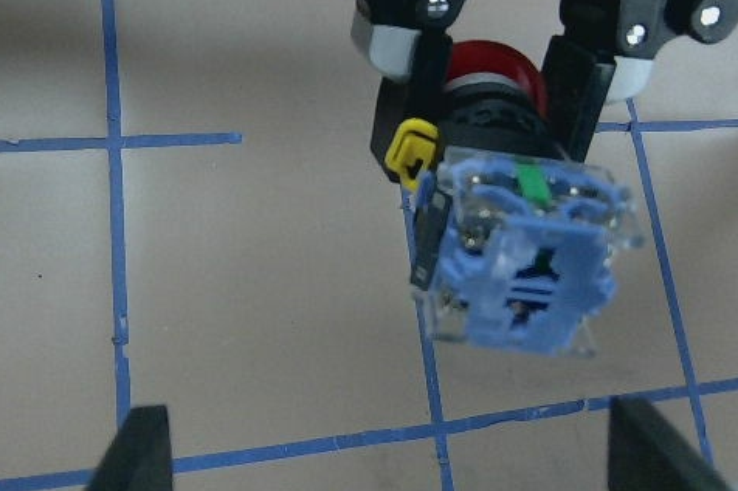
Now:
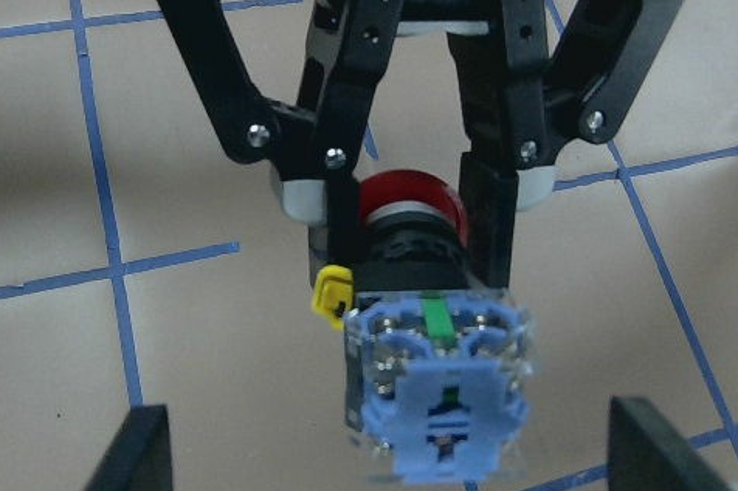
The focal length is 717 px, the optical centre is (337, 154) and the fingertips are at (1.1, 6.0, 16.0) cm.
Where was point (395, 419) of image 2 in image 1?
[480, 275]
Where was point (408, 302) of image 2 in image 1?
[501, 163]
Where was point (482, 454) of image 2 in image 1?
[557, 328]
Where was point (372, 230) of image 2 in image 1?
[453, 96]
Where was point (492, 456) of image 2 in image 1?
[567, 331]
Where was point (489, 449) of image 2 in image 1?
[565, 324]
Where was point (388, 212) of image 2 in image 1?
[472, 81]
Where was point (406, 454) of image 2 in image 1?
[480, 315]
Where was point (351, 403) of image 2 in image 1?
[420, 260]
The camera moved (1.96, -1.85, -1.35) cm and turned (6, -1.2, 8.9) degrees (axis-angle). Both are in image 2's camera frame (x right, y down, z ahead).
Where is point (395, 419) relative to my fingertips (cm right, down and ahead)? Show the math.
Same point in image 1: (480, 275)
Lens distortion: small
Corrected for the turn = (480, 275) rotated by (-6, 1.2, -8.9) degrees = (522, 329)
Shift in x = 522 - 395 = 127 px
Pixels from centre = 522 - 337 = 185 px
Depth = (focal length * move right - pixels from centre * move ahead) / shift = (717 * 1.96 - 185 * (-1.35)) / 127 = (1405.32 - (-249.75)) / 127 = 1655.07 / 127 = 13.0 cm
Right of the camera = (x - centre x) * depth / focal length = (395 - 337) * 13.0 / 717 = 1.1 cm
Down from the camera = (y - centre y) * depth / focal length = (419 - 154) * 13.0 / 717 = 4.8 cm
From the fingertips = (right, down, depth) - fingertips = (1.1, 4.8, 13.0) - (1.1, 6.0, 16.0) = (0.0, -1.2, -3.0) cm
Would the fingertips close on that exact spot? maybe
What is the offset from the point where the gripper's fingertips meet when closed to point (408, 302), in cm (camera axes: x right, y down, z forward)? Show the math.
Same point in image 1: (501, 163)
Lens distortion: small
Corrected for the turn = (501, 163) rotated by (-6, 1.2, -8.9) degrees = (523, 211)
Shift in x = 523 - 408 = 115 px
Pixels from centre = 523 - 337 = 186 px
Depth = (focal length * move right - pixels from centre * move ahead) / shift = (717 * 1.96 - 186 * (-1.35)) / 115 = (1405.32 - (-251.1)) / 115 = 1656.42 / 115 = 14.4 cm
Right of the camera = (x - centre x) * depth / focal length = (408 - 337) * 14.4 / 717 = 1.4 cm
Down from the camera = (y - centre y) * depth / focal length = (302 - 154) * 14.4 / 717 = 3.0 cm
From the fingertips = (right, down, depth) - fingertips = (1.4, 3.0, 14.4) - (1.1, 6.0, 16.0) = (0.3, -3.0, -1.6) cm
Would the fingertips close on that exact spot? no
